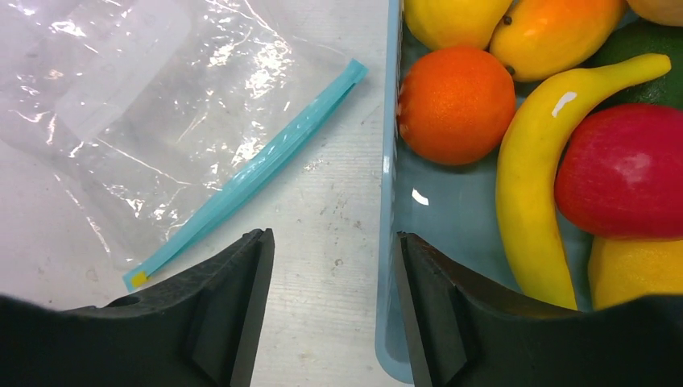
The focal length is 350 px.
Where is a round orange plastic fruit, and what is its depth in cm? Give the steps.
Location: (456, 94)
Edges: (428, 159), (481, 50)
Size in pixels = sqrt((481 - 428)^2 + (159 - 50)^2) = 121 px
Real size ≈ 7.3 cm
Distance = focal length * real size / size in pixels = 350 * 7.3 / 121 = 21.1 cm
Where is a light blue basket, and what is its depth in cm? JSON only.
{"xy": [437, 197], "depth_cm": 27.1}
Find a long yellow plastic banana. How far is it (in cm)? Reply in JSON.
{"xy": [563, 100], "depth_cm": 18.9}
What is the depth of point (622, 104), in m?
0.208
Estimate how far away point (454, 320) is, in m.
0.074
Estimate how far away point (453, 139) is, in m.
0.212
